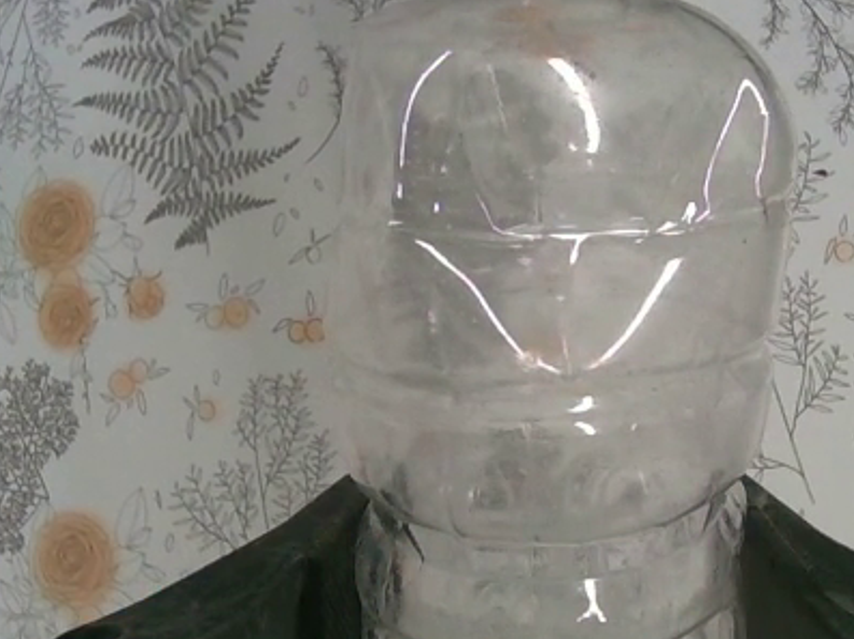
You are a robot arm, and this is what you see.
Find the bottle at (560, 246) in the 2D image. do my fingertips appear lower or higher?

lower

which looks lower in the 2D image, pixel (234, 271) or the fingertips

the fingertips

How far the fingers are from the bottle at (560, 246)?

7.1 cm

